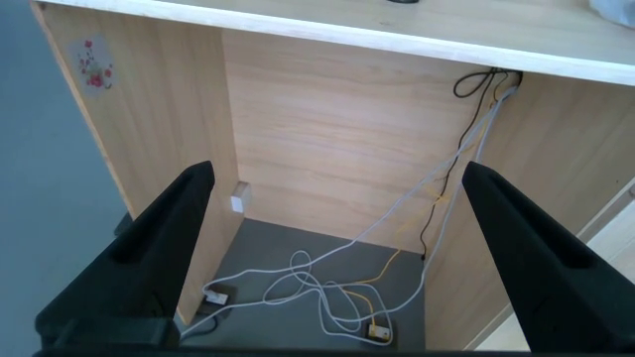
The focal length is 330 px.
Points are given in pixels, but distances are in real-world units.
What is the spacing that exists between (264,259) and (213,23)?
104.0cm

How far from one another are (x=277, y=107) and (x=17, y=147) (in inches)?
49.48

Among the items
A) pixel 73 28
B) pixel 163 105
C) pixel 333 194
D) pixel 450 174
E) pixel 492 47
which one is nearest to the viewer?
pixel 492 47

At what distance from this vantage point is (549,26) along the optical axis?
1.275 feet

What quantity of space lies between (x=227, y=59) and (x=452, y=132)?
65.9 centimetres

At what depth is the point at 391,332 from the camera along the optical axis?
110.7 centimetres

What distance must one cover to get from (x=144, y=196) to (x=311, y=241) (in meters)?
0.743

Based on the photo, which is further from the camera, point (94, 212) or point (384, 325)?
point (94, 212)

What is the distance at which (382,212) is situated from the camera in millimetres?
1210

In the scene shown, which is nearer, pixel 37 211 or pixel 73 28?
pixel 73 28

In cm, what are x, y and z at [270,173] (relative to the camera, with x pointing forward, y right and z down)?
(117.9, -18.9, -3.2)

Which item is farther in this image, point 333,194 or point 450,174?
point 333,194

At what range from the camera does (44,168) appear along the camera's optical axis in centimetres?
143.1

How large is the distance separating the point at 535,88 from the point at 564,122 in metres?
0.153

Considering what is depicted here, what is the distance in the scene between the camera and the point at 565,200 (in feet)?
1.820

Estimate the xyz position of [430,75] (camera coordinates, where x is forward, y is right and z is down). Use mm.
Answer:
(852, 271, -271)

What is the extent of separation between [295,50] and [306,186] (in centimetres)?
49.2

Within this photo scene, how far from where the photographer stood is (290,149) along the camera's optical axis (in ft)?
3.566

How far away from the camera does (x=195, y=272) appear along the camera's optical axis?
104.4 centimetres

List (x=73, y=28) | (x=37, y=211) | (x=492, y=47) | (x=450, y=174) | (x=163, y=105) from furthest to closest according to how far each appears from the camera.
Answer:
(x=37, y=211), (x=450, y=174), (x=163, y=105), (x=73, y=28), (x=492, y=47)

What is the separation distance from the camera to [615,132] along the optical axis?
477 millimetres

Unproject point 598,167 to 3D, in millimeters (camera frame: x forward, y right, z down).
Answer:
(495, 403, -22)

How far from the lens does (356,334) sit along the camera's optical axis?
3.607 feet
